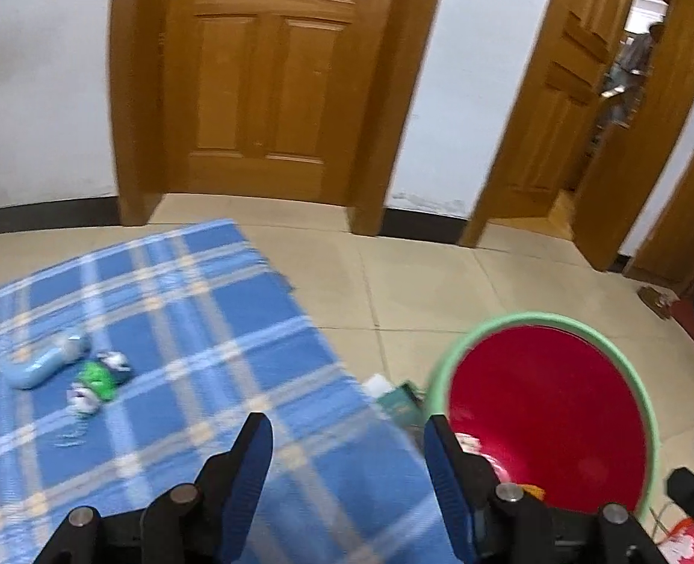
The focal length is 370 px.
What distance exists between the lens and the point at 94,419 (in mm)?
169

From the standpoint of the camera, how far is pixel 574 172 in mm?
2281

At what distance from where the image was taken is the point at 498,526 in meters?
0.06

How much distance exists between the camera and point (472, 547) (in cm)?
5.8

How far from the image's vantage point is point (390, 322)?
1087 mm

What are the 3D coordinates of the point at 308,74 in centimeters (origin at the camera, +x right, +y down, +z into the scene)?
(-13.9, -75.6, 118.9)

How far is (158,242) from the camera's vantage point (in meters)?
0.30

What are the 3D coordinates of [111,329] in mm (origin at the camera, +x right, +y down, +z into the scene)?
(-167, 29, 221)

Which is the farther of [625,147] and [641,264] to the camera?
[641,264]

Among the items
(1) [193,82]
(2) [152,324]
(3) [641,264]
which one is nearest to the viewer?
(2) [152,324]

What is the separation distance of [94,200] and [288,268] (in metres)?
0.81

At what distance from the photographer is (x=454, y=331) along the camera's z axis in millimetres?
1105

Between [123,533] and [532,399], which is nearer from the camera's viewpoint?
[123,533]

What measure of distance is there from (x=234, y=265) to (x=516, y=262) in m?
1.47

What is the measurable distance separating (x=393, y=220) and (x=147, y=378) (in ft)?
4.11

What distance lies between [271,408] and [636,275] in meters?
2.31

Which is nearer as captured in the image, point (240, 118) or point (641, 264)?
point (240, 118)

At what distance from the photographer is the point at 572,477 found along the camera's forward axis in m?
0.33

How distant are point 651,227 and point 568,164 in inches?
23.44

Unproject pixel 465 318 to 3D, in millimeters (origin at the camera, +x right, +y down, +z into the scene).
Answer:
(386, 112, 1161)

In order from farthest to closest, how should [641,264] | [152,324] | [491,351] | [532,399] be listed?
[641,264]
[532,399]
[491,351]
[152,324]

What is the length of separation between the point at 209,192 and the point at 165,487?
1.47m

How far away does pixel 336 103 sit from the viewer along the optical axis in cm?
126.9
